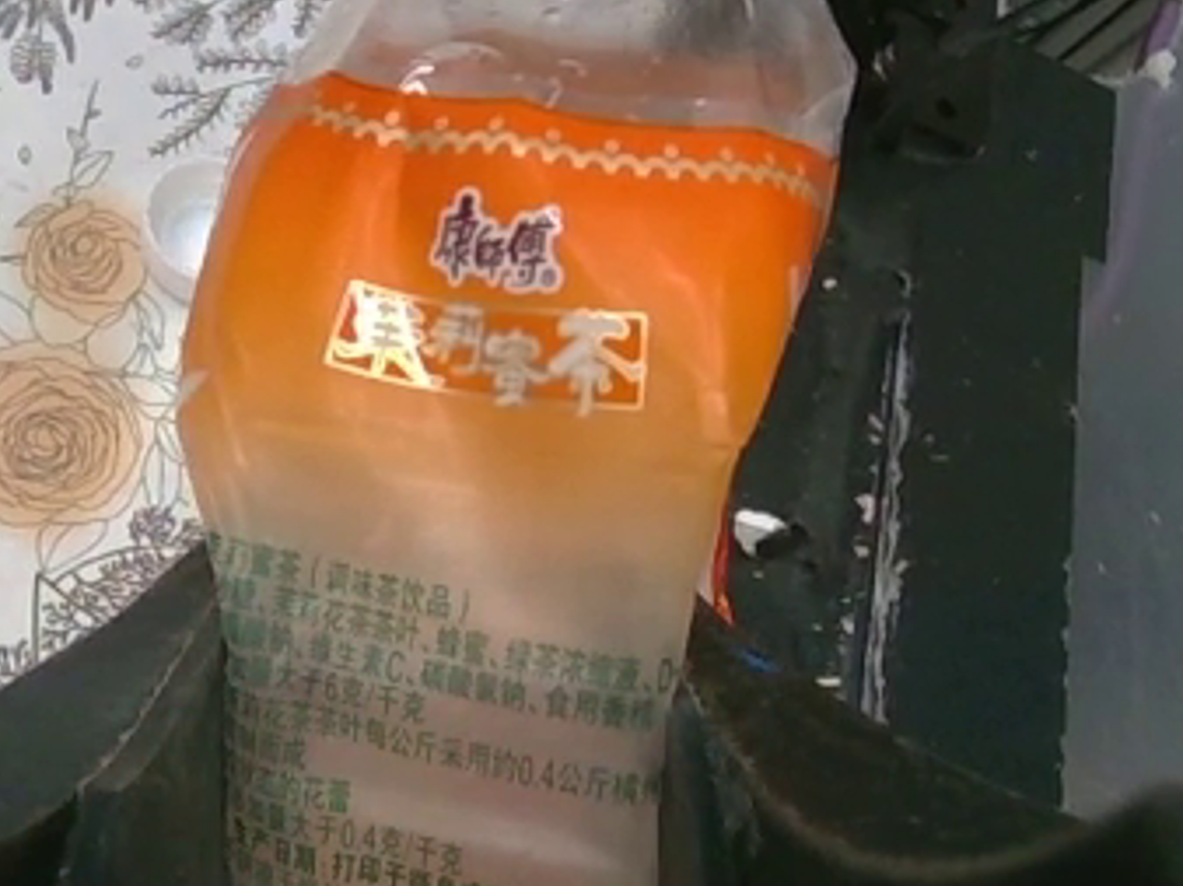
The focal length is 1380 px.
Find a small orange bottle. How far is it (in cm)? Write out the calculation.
Location: (526, 208)
Endpoints: (195, 306), (757, 409)
Apparent size = √((757 - 195)² + (409 - 306)²) = 571 px
Actual size ≈ 4.3 cm
Depth = focal length × actual size / apparent size = 1380 × 4.3 / 571 = 10.4 cm
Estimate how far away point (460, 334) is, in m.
0.10
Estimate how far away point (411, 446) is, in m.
0.10
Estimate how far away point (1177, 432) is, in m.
0.38
